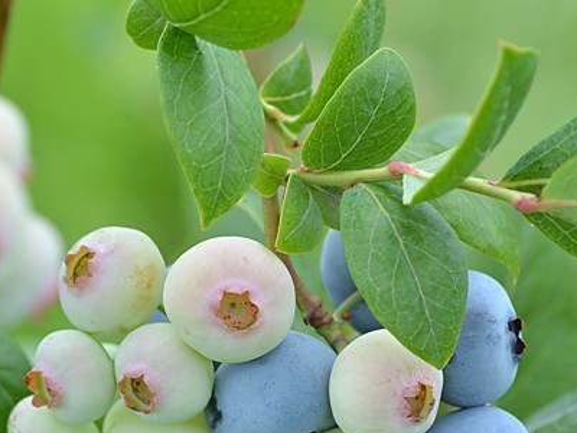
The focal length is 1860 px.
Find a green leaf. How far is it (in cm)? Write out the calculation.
Location: (211, 120)
Endpoints: (191, 35), (231, 207)
Span in pixels = sqrt((231 - 191)^2 + (207 - 35)^2) = 177 px
True span: about 1.8 cm
Depth = focal length * true span / span in pixels = 1860 * 1.8 / 177 = 18.9 cm
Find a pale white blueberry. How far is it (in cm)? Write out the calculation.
Location: (230, 299)
Endpoints: (170, 269), (289, 329)
Span in pixels = sqrt((289 - 170)^2 + (329 - 269)^2) = 133 px
True span: about 1.3 cm
Depth = focal length * true span / span in pixels = 1860 * 1.3 / 133 = 18.2 cm
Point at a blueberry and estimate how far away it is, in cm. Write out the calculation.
Location: (483, 347)
Endpoints: (472, 406), (495, 280)
Span in pixels = sqrt((495 - 472)^2 + (406 - 280)^2) = 128 px
True span: about 1.3 cm
Depth = focal length * true span / span in pixels = 1860 * 1.3 / 128 = 18.9 cm
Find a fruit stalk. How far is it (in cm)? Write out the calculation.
Location: (299, 287)
Endpoints: (264, 197), (336, 351)
Span in pixels = sqrt((336 - 264)^2 + (351 - 197)^2) = 170 px
True span: about 1.8 cm
Depth = focal length * true span / span in pixels = 1860 * 1.8 / 170 = 19.7 cm
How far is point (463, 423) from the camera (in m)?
0.192
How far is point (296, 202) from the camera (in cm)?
19.1
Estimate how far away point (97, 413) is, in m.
0.198
